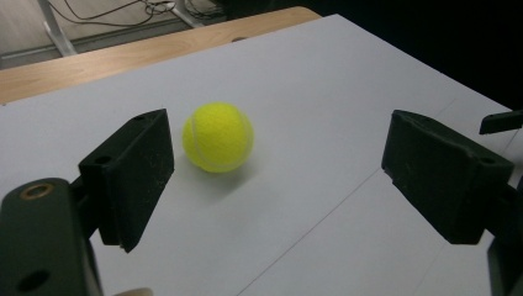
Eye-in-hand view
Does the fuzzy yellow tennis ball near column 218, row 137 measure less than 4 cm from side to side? no
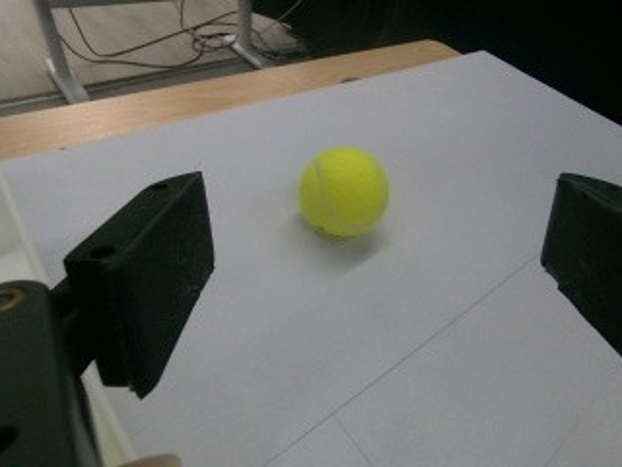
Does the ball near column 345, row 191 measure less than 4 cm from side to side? no
